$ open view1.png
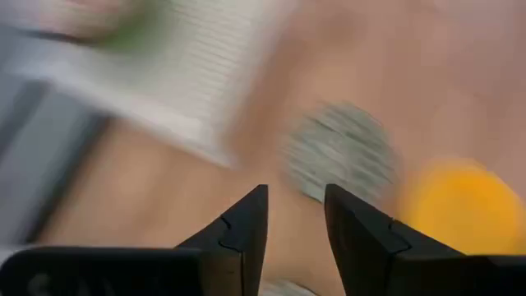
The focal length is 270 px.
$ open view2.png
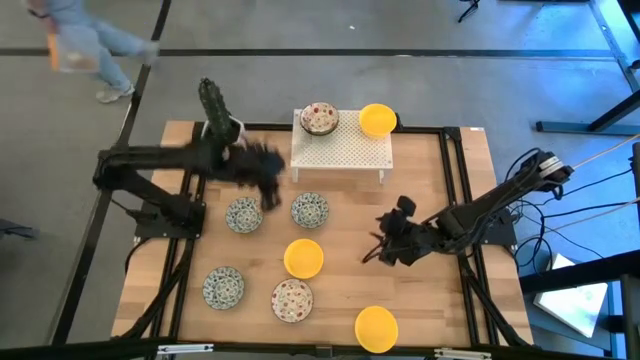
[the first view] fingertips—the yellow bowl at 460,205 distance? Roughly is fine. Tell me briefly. 30 cm from the fingertips.
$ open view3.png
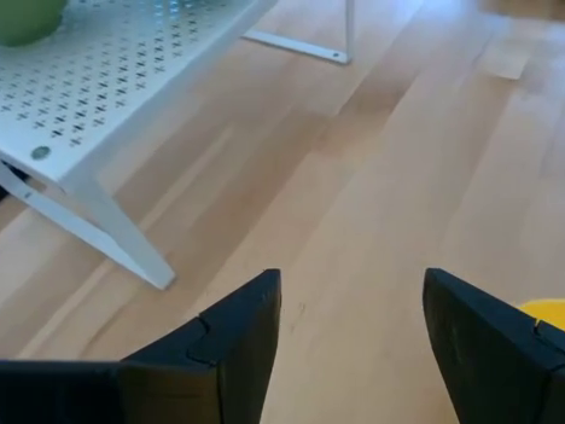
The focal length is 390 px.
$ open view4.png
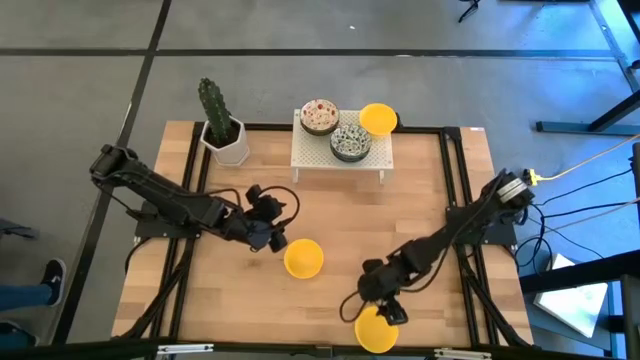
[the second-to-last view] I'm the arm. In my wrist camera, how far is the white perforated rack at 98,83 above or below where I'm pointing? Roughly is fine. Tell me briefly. Approximately 5 cm up.
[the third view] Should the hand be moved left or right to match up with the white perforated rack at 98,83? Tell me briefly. Left, judging by the image.
